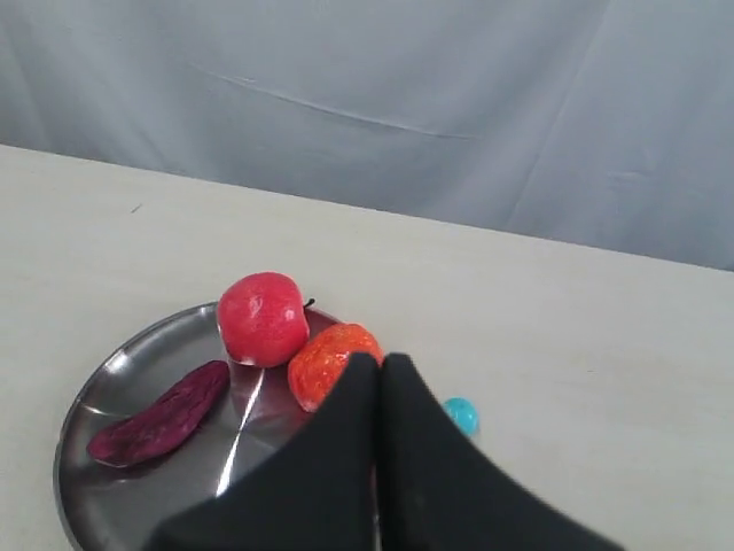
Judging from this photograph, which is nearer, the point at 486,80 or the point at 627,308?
the point at 627,308

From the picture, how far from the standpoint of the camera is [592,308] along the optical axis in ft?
1.944

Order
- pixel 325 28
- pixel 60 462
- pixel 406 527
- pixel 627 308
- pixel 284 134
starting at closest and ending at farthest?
pixel 406 527 → pixel 60 462 → pixel 627 308 → pixel 325 28 → pixel 284 134

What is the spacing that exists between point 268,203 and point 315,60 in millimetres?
363

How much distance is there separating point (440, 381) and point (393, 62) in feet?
1.930

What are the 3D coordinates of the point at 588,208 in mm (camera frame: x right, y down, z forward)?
(406, -82, 1034)

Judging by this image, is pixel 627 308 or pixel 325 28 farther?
pixel 325 28

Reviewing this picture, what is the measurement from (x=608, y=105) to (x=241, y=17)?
59.4cm

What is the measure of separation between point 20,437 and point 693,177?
996mm

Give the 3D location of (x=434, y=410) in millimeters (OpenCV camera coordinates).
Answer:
(11, 26, 92)

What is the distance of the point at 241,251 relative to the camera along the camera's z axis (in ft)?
2.046

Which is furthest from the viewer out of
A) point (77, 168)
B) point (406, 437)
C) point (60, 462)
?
point (77, 168)

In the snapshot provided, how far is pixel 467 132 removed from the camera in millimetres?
987

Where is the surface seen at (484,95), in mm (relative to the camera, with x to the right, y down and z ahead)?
(196, -259, 933)

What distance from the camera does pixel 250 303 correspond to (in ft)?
1.548

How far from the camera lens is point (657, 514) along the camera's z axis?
43.9 cm

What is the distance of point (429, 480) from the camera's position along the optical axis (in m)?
0.071

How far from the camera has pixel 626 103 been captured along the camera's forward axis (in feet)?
2.913

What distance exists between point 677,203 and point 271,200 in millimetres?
722

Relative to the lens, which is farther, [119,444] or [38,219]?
[38,219]

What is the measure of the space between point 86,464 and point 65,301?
18.9cm

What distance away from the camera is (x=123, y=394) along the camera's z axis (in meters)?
0.475

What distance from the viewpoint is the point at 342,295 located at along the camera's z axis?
1.921ft
